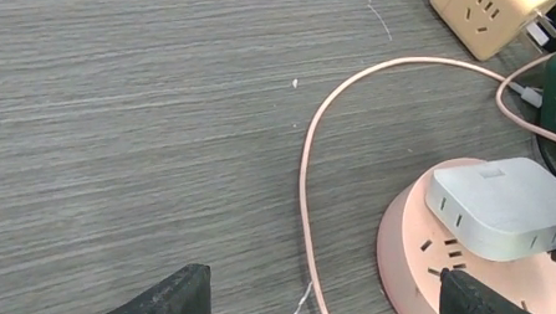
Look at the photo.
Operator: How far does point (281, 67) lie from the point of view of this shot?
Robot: 31.0 cm
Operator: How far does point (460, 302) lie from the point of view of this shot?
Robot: 11.7 cm
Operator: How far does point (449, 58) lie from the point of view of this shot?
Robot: 34.9 cm
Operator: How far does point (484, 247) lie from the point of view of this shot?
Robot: 22.5 cm
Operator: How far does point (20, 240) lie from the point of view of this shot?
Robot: 22.9 cm
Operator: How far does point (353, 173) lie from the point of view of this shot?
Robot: 28.9 cm
